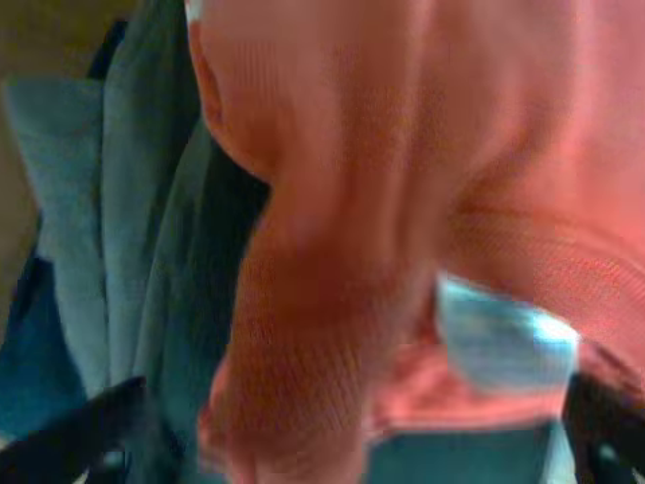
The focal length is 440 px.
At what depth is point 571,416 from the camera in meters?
0.088

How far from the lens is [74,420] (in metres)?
0.076

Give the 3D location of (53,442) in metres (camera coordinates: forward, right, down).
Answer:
(0.070, -0.041, 0.031)

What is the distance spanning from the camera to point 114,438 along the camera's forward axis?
0.084 meters

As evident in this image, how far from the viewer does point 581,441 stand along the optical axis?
0.084 meters

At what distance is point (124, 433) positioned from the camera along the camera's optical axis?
87 millimetres

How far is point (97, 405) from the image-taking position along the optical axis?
8.1 centimetres

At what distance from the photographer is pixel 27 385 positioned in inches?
9.65

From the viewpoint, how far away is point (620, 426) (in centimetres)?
7.1

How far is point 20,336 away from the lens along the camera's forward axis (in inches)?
9.56
